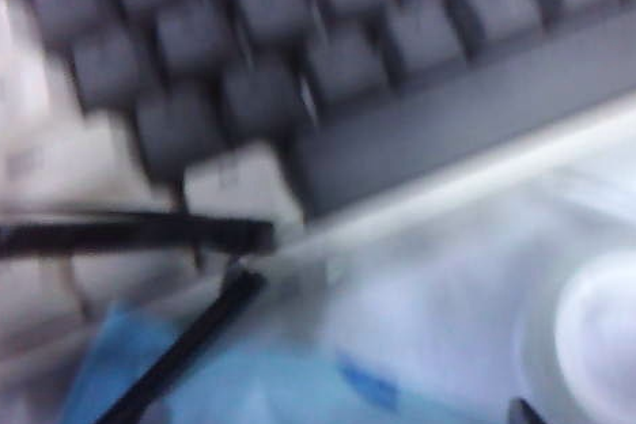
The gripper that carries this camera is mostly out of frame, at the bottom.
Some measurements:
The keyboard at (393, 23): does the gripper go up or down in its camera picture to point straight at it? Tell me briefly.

Shift up.

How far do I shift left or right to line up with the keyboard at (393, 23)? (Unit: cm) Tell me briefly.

Should be 0.9 centimetres to the right.

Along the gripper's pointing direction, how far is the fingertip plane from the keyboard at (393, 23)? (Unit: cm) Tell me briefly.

6.8 centimetres or so.

